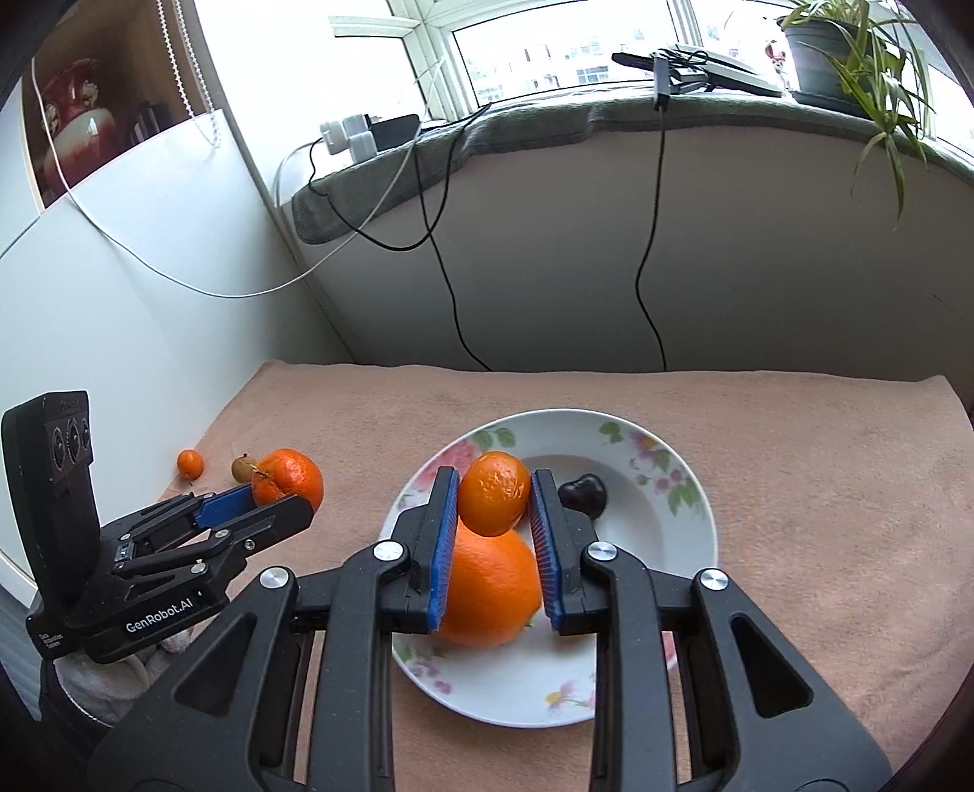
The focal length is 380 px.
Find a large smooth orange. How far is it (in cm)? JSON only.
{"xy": [490, 594], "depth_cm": 13.6}
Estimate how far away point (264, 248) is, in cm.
46.7
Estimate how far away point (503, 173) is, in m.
0.328
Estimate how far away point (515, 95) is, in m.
0.893
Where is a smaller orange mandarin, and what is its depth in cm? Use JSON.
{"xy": [493, 492], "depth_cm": 11.1}
